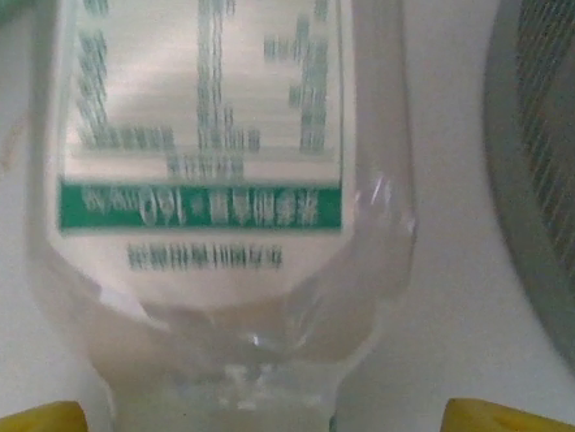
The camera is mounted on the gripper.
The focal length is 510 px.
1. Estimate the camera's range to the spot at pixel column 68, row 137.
Roughly 6.8 centimetres
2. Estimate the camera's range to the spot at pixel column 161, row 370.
Roughly 7.5 centimetres
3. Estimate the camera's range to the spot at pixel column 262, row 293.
Roughly 7.1 centimetres
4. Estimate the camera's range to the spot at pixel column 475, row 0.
Roughly 14.3 centimetres
